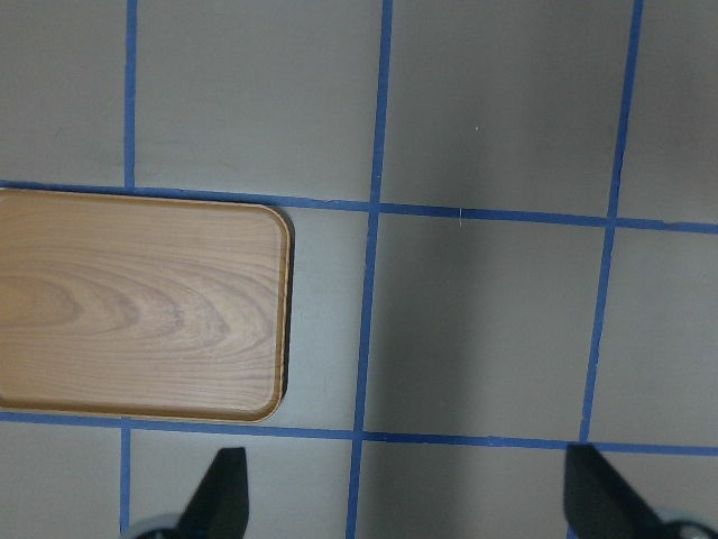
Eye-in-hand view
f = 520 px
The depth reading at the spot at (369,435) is 55 cm.
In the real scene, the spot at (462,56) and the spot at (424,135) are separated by 8 cm, point to point.
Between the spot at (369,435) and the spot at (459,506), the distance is 13 cm.
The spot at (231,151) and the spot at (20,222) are 22 cm apart.
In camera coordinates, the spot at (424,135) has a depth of 51 cm.
